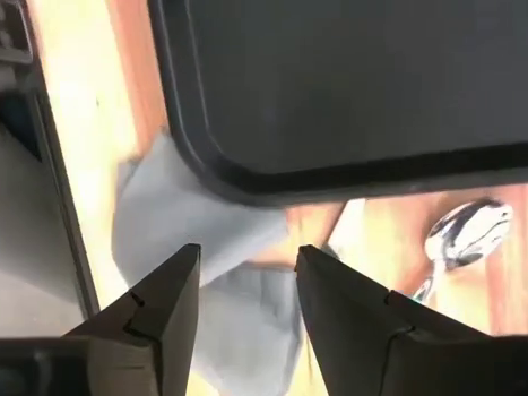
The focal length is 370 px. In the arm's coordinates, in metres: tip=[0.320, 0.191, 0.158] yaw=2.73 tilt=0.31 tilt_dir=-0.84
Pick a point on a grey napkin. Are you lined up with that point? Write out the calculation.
Grey napkin: at (164, 216)
Spot straight below the gripper: (299, 178)
Gap right in the image: about -0.103 m
Gap up in the image: about -0.036 m
Image right, in the arm's axes = (cos(yaw), sin(yaw)) = (cos(2.73), sin(2.73)) = (-0.916, 0.400)
Image up, in the arm's axes = (-sin(yaw), cos(yaw)) = (-0.400, -0.916)
Move = gap right * image right + gap up * image up = -0.103 * (-0.916, 0.400) + (-0.036) * (-0.400, -0.916) = (0.109, -0.008) m
New position = tip + move = (0.320, 0.191) + (0.109, -0.008) = (0.429, 0.183) m
Distance to move = sqrt(0.109^2 + (-0.008)^2) = 0.109 m
Lined up (within 0.02 m)? 0.109 >= 0.02, so no
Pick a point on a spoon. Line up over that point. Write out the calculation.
Spoon: at (466, 234)
Spot straight below the gripper: (299, 178)
Gap right in the image: about 0.110 m
Gap up in the image: about -0.034 m
Image right, in the arm's axes = (cos(yaw), sin(yaw)) = (cos(2.73), sin(2.73)) = (-0.916, 0.400)
Image up, in the arm's axes = (-sin(yaw), cos(yaw)) = (-0.400, -0.916)
Move = gap right * image right + gap up * image up = 0.110 * (-0.916, 0.400) + (-0.034) * (-0.400, -0.916) = (-0.087, 0.075) m
New position = tip + move = (0.320, 0.191) + (-0.087, 0.075) = (0.233, 0.266) m
Distance to move = sqrt((-0.087)^2 + 0.075^2) = 0.115 m
Lined up before the move (within 0.02 m)? 0.115 >= 0.02, so no
